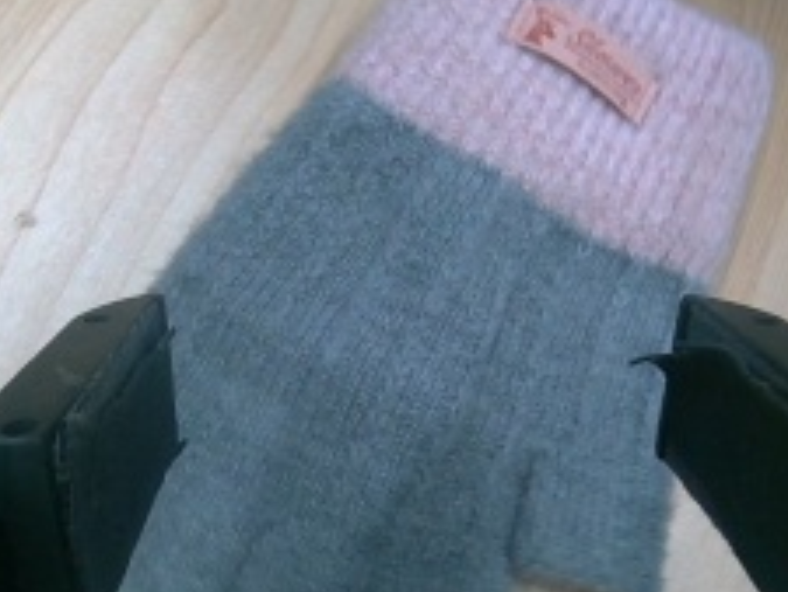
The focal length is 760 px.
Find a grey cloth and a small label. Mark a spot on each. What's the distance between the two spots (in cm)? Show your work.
Grey cloth: at (408, 348), depth ≈ 14.3 cm
Small label: at (551, 29), depth ≈ 14.2 cm
Offset across the image ≈ 6.6 cm
Depth offset = 14.3 - 14.2 = 0.1 cm
Straight-line distance = √(offset across the image² + depth offset²) = √(6.6² + 0.1²) = 6.6 cm
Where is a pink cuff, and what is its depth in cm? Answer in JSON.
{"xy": [642, 180], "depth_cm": 14.5}
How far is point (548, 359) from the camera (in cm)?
14.6
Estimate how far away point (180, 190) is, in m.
0.168
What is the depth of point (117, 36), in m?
0.177
